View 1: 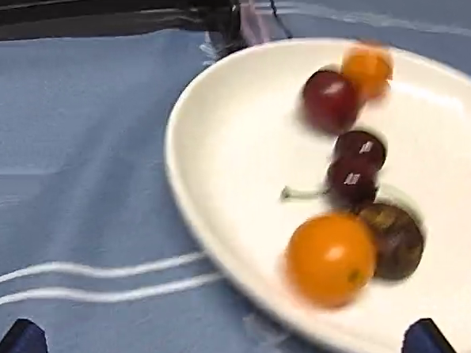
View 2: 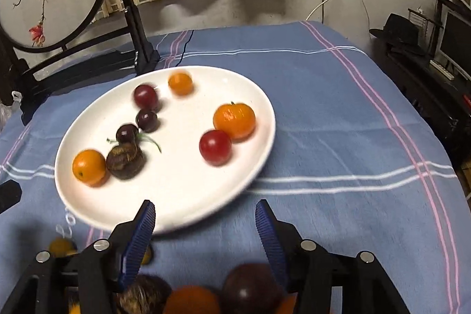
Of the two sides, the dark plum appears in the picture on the left.
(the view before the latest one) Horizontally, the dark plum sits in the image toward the right.
